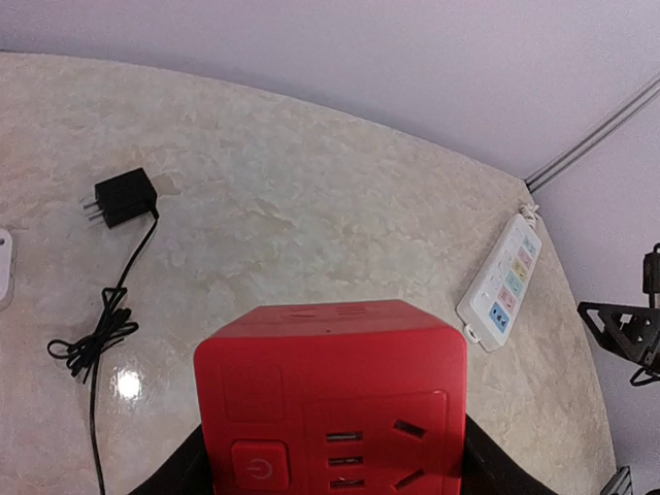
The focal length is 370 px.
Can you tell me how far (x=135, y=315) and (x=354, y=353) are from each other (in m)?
0.250

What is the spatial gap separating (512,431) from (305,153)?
0.449 m

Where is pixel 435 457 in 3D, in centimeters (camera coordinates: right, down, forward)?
(2.3, 4.6, 6.9)

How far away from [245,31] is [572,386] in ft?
2.469

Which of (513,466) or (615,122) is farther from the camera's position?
(615,122)

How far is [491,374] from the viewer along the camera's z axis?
42.2 cm

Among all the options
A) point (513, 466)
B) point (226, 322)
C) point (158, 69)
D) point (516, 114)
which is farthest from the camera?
point (516, 114)

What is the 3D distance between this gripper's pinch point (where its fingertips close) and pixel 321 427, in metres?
0.030

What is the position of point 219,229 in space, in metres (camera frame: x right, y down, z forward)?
(-0.106, -0.018, 0.334)

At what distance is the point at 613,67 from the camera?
1.638 ft

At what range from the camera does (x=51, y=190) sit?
26.1 cm

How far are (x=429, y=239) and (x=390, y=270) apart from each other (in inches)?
3.87

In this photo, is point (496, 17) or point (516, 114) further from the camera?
point (516, 114)

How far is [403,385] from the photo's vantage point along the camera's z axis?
0.069m

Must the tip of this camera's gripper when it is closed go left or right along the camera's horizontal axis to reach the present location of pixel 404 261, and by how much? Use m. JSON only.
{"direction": "right", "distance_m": 0.088}

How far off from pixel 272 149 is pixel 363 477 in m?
0.398

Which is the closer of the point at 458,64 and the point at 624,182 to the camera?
the point at 458,64

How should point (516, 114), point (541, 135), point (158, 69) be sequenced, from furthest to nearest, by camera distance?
point (541, 135)
point (516, 114)
point (158, 69)

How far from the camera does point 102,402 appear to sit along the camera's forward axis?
214 mm

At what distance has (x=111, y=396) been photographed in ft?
0.723

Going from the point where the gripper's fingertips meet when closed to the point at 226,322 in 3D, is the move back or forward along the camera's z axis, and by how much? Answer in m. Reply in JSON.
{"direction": "forward", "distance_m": 0.201}

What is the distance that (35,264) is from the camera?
0.752 feet

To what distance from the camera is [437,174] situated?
0.579 meters

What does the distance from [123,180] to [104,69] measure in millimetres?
201

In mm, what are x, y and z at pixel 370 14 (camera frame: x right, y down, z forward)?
(51, -303, 405)

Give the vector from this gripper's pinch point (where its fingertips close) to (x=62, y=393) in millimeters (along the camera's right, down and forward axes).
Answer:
(-197, 55, 107)

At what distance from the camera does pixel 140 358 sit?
0.807 ft
